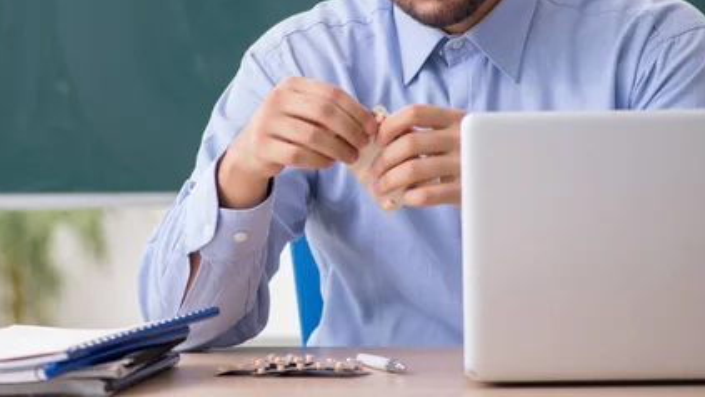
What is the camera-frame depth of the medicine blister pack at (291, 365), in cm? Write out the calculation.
Edges: (216, 370), (367, 370)
Actual size across the view ≈ 13.6 cm
Size in the image = 367 - 216 = 151 px
Focal length ≈ 1990 px
Distance = focal length * actual size / size in the image = 1990 * 13.6 / 151 = 179.2 cm
